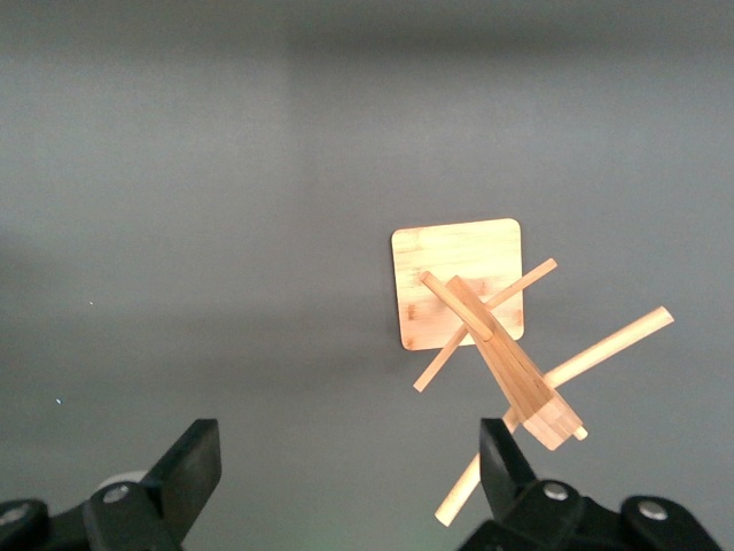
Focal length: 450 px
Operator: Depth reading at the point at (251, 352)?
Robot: About 603 mm
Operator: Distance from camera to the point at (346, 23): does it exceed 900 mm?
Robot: No
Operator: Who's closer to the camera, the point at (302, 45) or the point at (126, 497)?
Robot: The point at (126, 497)
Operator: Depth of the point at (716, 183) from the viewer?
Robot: About 549 mm
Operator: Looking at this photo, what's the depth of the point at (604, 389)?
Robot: About 608 mm
